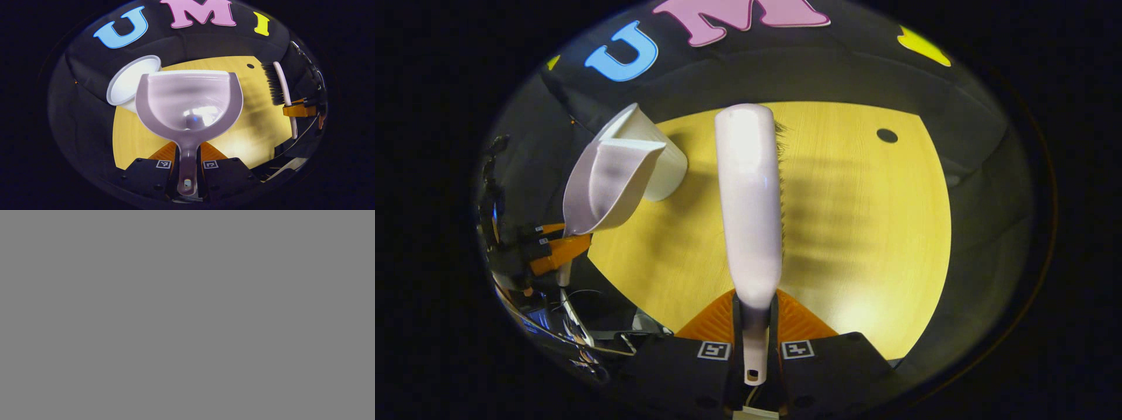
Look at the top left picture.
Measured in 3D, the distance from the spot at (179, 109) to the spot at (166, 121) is 30 millimeters.
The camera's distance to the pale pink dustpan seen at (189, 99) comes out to 157 millimeters.
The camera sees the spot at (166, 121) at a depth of 149 millimeters.
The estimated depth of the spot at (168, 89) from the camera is 155 millimeters.
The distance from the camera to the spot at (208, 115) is 151 millimeters.
